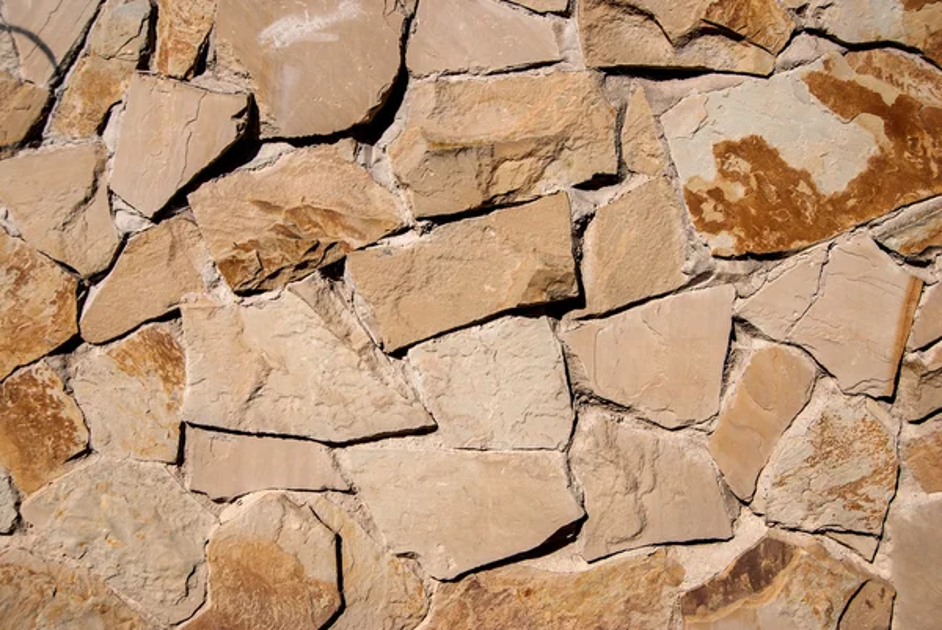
Q: Along its longest axis, how long is the large flat stone at (292,369)? [meters] Roughly is fine. Tell me briefly.
A: 0.4 metres.
Q: How far away does the large flat stone at (292,369) sit from the point where this was shot? [meters] Roughly is fine. Tell me briefly.
A: I'd estimate 1.7 metres.
